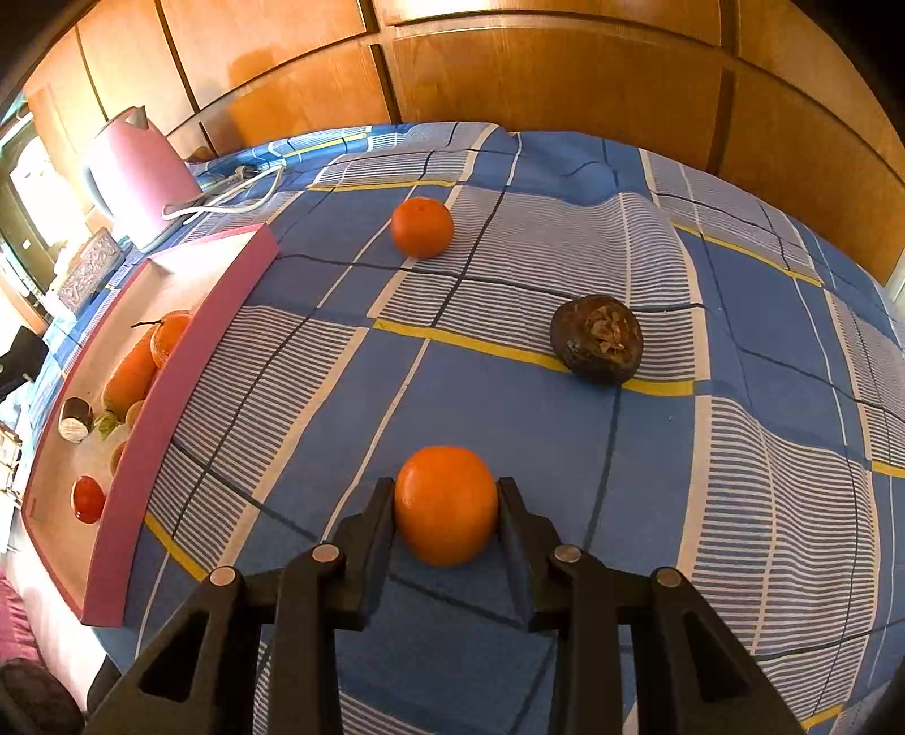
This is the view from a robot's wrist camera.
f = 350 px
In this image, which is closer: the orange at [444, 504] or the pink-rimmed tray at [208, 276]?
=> I'd say the orange.
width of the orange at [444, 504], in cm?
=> Just about 3.2 cm.
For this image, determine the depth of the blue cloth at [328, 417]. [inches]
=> Close to 6.0 in.
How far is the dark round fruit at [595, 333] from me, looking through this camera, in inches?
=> About 5.3 in from the camera.
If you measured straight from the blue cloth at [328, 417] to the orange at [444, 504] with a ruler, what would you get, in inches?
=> roughly 3.1 in
